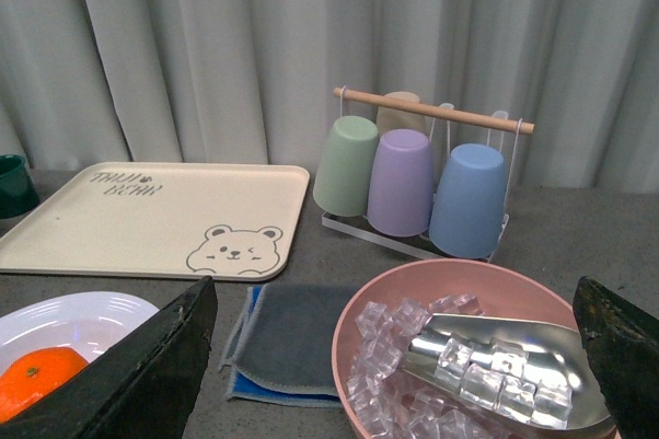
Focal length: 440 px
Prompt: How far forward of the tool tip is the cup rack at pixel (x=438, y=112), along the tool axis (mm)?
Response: 413 mm

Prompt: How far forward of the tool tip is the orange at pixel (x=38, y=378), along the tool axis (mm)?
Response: 141 mm

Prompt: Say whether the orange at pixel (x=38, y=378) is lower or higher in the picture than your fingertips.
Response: lower

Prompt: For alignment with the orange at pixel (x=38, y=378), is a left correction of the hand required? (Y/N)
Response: Y

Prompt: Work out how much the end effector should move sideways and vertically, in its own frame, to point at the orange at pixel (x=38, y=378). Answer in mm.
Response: 252 mm to the left / 226 mm down

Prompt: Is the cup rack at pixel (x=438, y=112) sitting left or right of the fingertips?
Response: right

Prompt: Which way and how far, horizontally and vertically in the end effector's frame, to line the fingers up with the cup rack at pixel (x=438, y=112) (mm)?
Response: 93 mm to the right / 107 mm down

